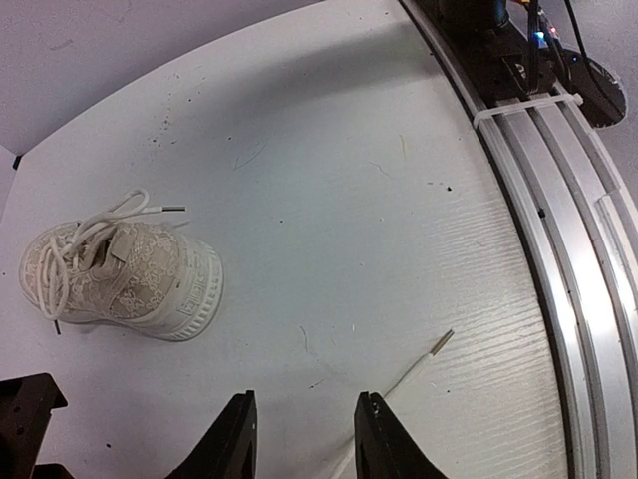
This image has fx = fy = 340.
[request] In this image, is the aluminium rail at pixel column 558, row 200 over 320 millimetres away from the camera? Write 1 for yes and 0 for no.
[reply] 0
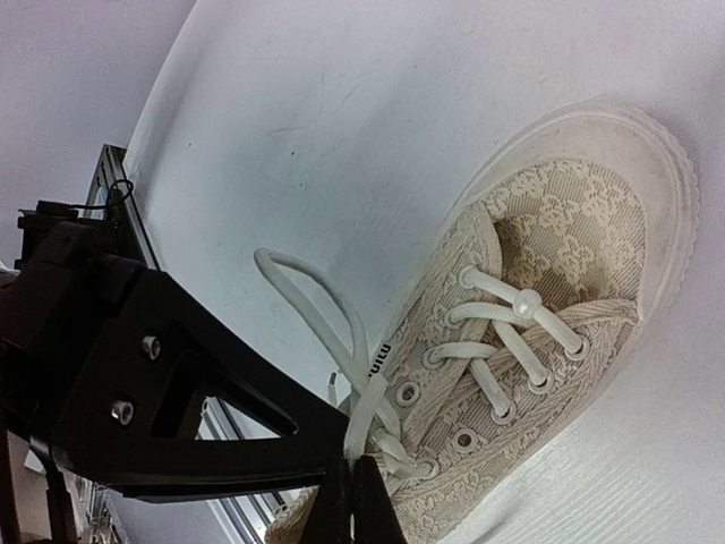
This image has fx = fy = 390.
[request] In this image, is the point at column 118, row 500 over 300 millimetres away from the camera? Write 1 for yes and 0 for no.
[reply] 1
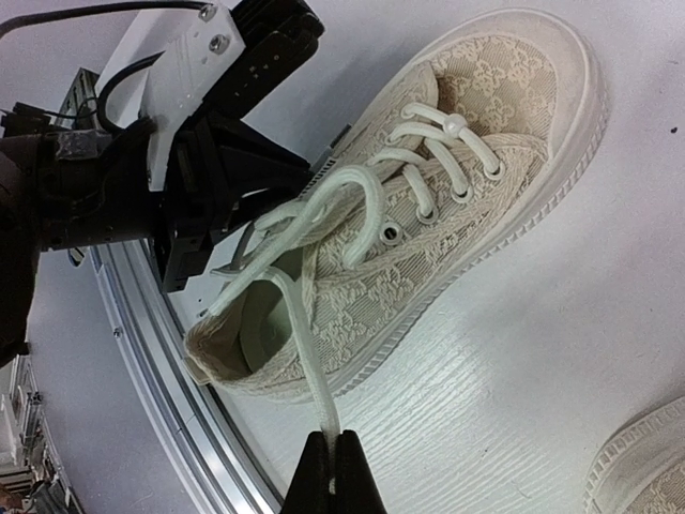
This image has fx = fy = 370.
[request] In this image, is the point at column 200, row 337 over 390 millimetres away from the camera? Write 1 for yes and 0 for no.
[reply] 0
